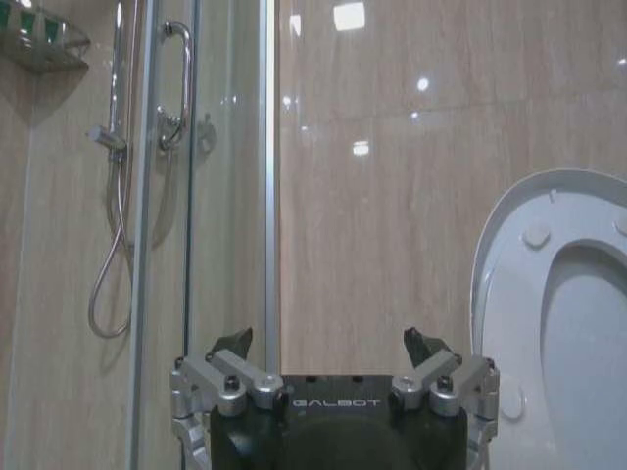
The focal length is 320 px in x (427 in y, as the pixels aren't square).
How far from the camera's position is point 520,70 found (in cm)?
81.7

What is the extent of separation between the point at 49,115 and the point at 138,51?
0.348 m

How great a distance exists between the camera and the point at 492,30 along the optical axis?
33.23 inches

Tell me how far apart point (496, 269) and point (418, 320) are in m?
0.281

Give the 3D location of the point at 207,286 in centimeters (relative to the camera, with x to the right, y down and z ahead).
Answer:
(-19.0, 6.7, 56.4)

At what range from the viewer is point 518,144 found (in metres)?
0.793

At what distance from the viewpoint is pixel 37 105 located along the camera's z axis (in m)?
1.021

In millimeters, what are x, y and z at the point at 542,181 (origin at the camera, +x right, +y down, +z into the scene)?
(415, -74, 569)

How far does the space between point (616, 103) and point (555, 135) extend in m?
0.142

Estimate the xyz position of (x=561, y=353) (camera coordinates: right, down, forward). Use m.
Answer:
(0.397, 0.142, 0.500)

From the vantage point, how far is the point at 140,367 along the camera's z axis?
0.410m

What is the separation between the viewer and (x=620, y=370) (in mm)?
478

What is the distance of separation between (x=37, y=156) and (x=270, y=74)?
2.541ft

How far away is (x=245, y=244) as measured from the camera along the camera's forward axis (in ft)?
2.533

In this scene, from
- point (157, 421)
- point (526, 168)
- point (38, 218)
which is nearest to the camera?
point (157, 421)

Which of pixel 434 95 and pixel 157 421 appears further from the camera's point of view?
pixel 434 95

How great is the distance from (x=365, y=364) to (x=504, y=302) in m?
0.366

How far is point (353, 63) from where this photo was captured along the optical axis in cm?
91.4

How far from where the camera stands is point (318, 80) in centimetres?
93.1

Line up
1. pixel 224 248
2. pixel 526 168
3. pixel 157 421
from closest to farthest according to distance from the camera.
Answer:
1. pixel 157 421
2. pixel 224 248
3. pixel 526 168

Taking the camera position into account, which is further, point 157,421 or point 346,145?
point 346,145

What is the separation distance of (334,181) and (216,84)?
1.220 ft

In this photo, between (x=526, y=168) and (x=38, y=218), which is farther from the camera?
(x=38, y=218)
